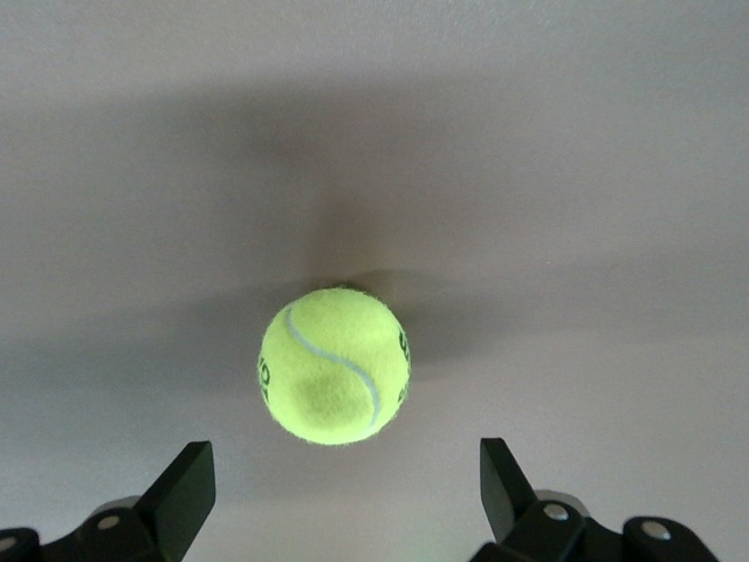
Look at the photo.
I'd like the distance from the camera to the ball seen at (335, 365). 17.5 cm
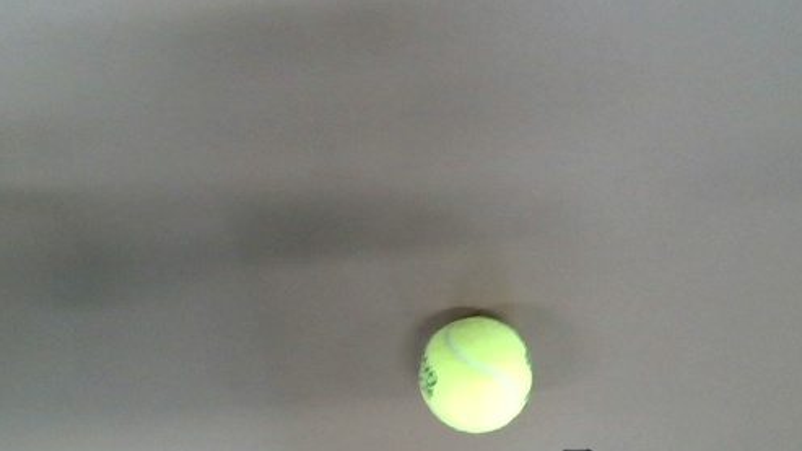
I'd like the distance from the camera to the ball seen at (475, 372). 35.0 cm
